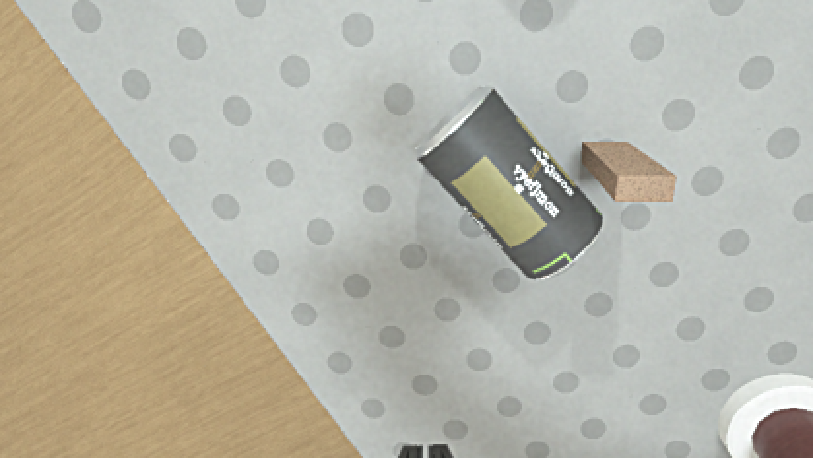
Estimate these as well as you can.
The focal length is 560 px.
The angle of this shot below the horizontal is 70 deg.
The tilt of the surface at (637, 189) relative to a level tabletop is 0 deg.
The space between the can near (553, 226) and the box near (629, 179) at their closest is 1 centimetre.
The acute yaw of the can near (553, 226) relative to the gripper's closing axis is 48 deg.
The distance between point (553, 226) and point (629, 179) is 6 centimetres.
